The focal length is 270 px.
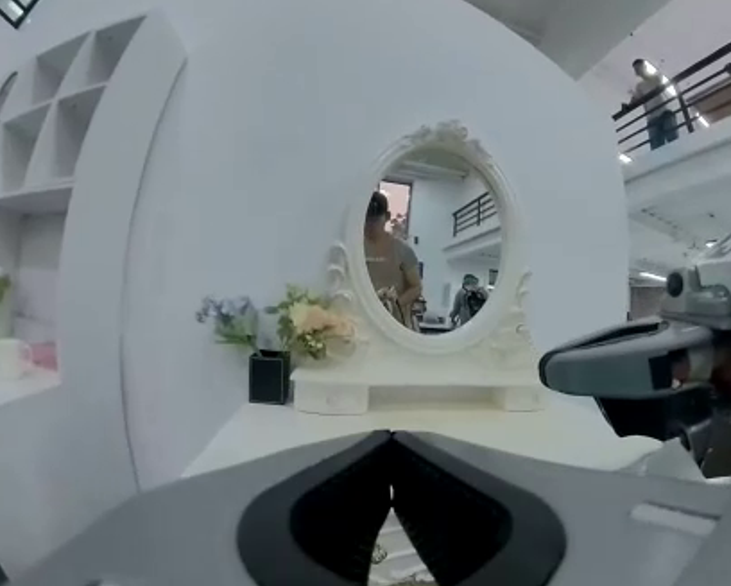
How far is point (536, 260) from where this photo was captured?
32.44 inches

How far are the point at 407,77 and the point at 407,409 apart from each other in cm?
110.3

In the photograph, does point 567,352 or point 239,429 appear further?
point 239,429

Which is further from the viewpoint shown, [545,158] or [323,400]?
[545,158]

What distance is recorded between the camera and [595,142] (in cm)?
90.8

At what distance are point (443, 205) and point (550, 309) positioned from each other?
0.53m

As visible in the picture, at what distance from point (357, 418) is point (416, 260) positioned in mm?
489

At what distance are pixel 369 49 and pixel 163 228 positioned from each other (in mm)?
965

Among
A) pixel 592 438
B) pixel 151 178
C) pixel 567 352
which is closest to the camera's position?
pixel 567 352

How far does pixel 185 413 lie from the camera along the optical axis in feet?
2.50

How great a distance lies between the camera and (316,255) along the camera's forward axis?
0.78m

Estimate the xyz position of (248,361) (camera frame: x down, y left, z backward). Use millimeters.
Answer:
(200, 351, -765)

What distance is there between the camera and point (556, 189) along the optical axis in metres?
0.85

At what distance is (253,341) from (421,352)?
0.47 metres

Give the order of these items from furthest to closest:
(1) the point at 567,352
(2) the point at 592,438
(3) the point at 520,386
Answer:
(3) the point at 520,386 → (2) the point at 592,438 → (1) the point at 567,352

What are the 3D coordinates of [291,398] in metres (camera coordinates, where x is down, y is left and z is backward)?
(0.276, 0.198, -0.673)

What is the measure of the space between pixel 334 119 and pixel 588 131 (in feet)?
3.75

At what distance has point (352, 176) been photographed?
794 millimetres

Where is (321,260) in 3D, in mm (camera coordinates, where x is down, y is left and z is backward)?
(-94, 128, -780)

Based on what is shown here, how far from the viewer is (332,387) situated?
0.62m

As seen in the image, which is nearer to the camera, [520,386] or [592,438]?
[592,438]

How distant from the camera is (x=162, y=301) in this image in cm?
76.5

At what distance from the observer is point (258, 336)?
0.71 metres
